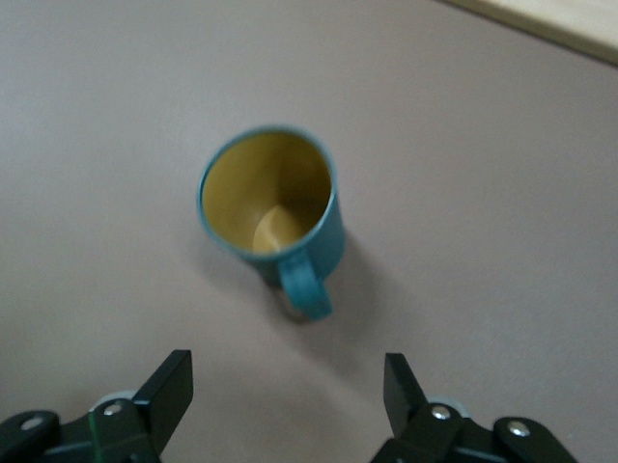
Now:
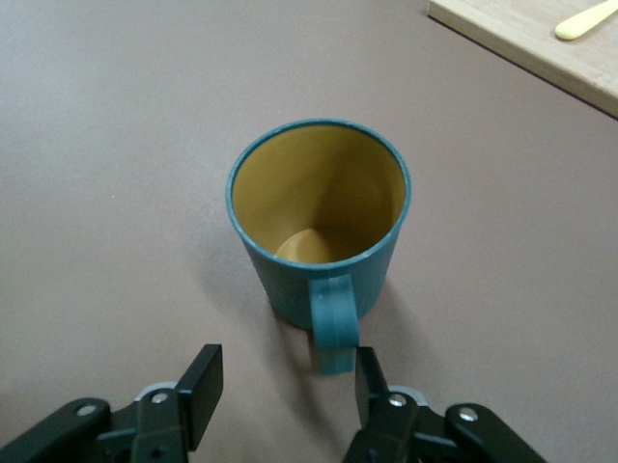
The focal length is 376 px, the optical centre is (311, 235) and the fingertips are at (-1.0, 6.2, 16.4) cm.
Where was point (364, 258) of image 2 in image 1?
[313, 235]
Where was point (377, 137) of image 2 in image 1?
[301, 136]
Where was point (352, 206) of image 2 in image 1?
[305, 182]
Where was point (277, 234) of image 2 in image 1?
[251, 217]
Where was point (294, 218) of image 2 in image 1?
[260, 203]
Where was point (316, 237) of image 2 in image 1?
[283, 211]
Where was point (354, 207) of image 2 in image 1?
[307, 182]
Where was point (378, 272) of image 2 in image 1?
[333, 236]
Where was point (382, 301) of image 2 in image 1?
[350, 251]
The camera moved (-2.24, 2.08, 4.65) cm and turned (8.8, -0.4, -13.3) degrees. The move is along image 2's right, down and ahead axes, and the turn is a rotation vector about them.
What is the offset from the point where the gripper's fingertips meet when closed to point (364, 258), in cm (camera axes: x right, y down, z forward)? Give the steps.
In image 1: (313, 235)
Lens distortion: small
Corrected for the turn = (313, 235) rotated by (-8.8, 0.4, 13.3) degrees = (309, 293)
Shift in x = 309 - 364 = -55 px
Pixels from centre = 309 - 311 = -2 px
Depth = (focal length × move right - pixels from centre × move ahead) / shift = (376 × (-2.24) - (-2) × 4.65) / (-55) = (-842.24 - (-9.3)) / (-55) = -832.94 / (-55) = 15.1 cm
Right of the camera = (x - centre x) × depth / focal length = (364 - 311) × 15.1 / 376 = 2.1 cm
Down from the camera = (y - centre y) × depth / focal length = (258 - 235) × 15.1 / 376 = 0.9 cm
From the fingertips = (right, down, depth) - fingertips = (2.1, 0.9, 15.1) - (-1.0, 6.2, 16.4) = (3.1, -5.3, -1.3) cm
Between the fingers? no
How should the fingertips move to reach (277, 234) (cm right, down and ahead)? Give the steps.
In image 1: (251, 217)
Lens distortion: small
Corrected for the turn = (251, 217) rotated by (-8.8, 0.4, 13.3) degrees = (253, 261)
Shift in y = 261 - 234 = 27 px
Pixels from centre = 261 - 235 = 26 px
Depth = (focal length × move down - pixels from centre × move ahead) / shift = (376 × 2.08 - 26 × 4.65) / 27 = (782.08 - 120.9) / 27 = 661.18 / 27 = 24.5 cm
Right of the camera = (x - centre x) × depth / focal length = (277 - 311) × 24.5 / 376 = -2.2 cm
Down from the camera = (y - centre y) × depth / focal length = (234 - 235) × 24.5 / 376 = -0.1 cm
From the fingertips = (right, down, depth) - fingertips = (-2.2, -0.1, 24.5) - (-1.0, 6.2, 16.4) = (-1.2, -6.3, 8.1) cm
Between the fingers? no
